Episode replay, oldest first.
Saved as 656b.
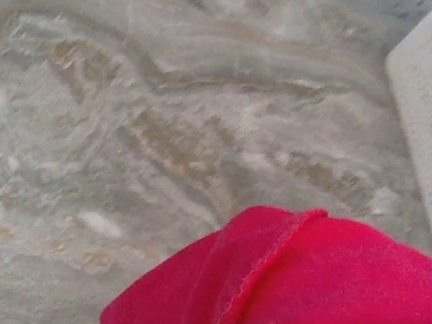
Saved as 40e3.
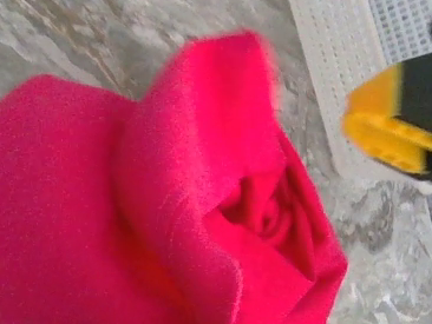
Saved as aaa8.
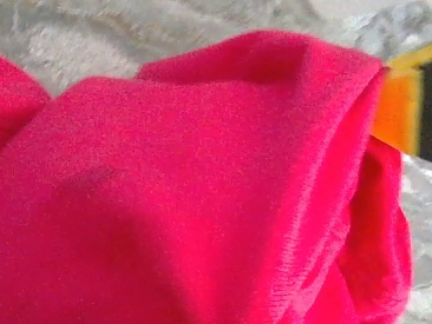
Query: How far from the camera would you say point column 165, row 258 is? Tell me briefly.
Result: It's about 95 mm away.
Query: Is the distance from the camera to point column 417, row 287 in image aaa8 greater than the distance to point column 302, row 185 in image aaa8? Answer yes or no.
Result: yes
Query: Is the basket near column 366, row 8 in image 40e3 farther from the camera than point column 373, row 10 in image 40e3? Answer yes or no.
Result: no
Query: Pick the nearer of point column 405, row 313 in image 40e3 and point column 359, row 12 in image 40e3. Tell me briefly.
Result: Point column 359, row 12 in image 40e3 is the nearer one.
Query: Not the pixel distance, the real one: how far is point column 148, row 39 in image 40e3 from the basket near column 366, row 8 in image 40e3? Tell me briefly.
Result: About 221 mm.
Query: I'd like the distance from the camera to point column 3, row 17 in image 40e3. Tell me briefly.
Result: I'd estimate 301 mm.
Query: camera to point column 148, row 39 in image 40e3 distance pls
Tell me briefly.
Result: 387 mm or so.
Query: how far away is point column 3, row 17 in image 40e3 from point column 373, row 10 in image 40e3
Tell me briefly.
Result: 550 mm or so.
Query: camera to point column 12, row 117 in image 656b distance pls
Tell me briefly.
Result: 310 mm, roughly.
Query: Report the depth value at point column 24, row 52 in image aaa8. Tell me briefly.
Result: That's 240 mm.
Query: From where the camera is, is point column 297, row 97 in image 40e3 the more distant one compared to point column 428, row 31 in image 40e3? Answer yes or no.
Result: no
